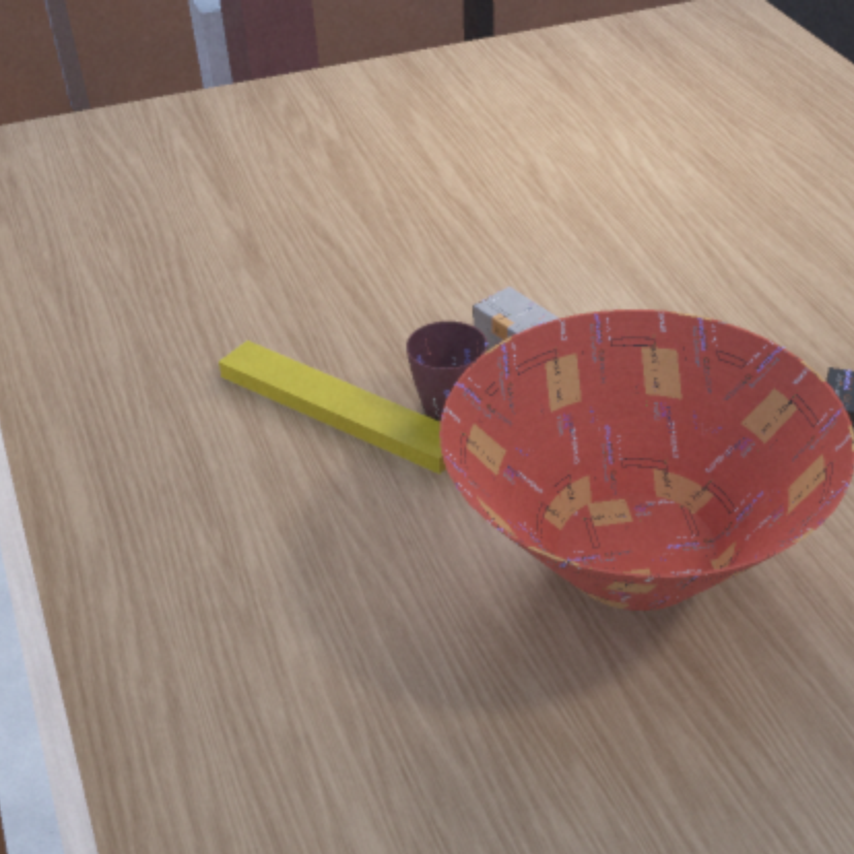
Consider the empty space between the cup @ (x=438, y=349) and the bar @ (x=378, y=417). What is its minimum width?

1.0 cm.

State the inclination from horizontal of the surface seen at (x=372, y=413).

0°.

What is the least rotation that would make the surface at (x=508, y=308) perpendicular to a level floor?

90°.

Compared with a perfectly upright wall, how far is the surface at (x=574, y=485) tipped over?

35°.

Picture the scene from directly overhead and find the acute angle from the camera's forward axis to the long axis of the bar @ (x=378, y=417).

51°.

